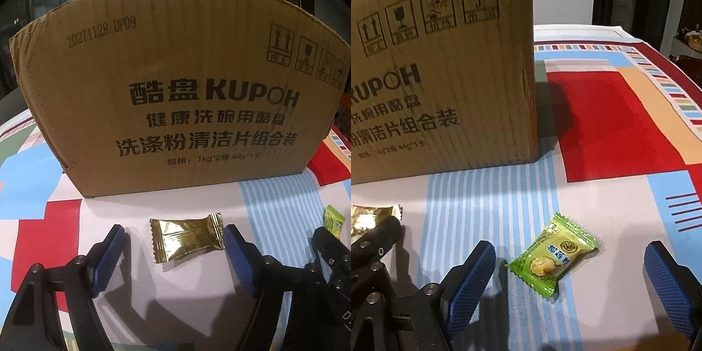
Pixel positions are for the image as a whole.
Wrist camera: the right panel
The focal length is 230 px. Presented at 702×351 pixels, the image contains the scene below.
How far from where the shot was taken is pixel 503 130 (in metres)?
0.145

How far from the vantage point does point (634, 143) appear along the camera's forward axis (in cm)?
17.8

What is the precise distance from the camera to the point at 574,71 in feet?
0.913

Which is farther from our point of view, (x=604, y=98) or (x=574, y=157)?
(x=604, y=98)

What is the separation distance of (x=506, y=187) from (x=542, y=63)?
22.9cm

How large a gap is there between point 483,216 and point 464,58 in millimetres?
99

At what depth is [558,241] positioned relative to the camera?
12.2 centimetres

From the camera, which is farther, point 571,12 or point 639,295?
point 571,12

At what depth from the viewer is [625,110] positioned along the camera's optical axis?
21.0 cm

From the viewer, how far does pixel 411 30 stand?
0.287ft

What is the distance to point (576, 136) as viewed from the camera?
7.43 inches

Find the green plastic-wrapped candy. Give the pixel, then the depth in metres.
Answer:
(553, 254), 0.116 metres

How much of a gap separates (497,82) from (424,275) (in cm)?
12.6

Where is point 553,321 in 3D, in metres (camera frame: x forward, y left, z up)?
(0.103, -0.011, -0.079)

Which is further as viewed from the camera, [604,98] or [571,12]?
[571,12]

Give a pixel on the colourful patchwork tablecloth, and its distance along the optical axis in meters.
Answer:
(625, 133), 0.187 meters

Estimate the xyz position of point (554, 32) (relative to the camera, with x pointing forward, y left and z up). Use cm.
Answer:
(43.5, -4.8, 32.5)

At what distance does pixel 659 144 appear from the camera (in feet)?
0.571

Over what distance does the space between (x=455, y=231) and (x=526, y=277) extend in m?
0.060
